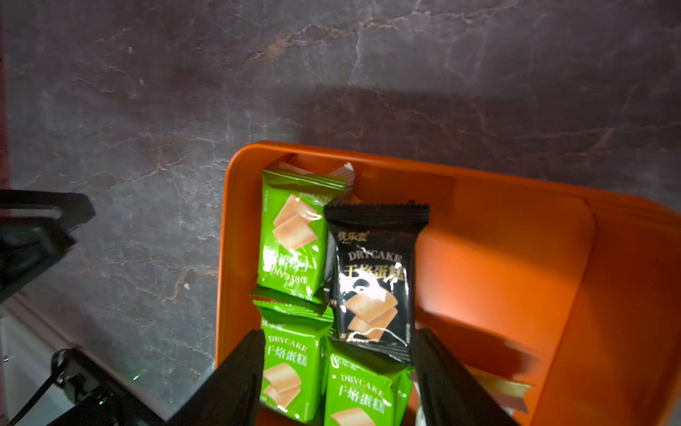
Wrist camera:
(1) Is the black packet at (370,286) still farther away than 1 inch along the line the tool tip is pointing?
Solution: Yep
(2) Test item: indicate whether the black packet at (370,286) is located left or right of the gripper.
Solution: Right
